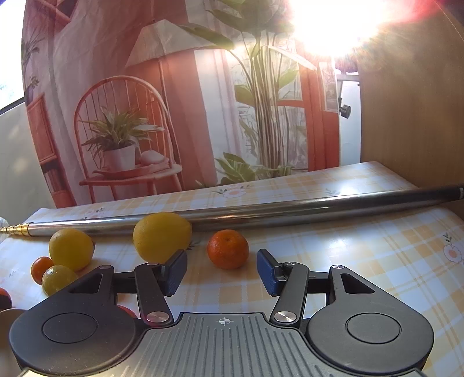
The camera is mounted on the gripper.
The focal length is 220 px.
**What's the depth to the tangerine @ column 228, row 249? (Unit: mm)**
192 millimetres

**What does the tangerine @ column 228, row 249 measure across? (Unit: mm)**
40 millimetres

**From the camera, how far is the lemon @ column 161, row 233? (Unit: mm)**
203 millimetres

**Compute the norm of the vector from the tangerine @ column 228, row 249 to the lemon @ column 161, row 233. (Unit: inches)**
2.6 inches

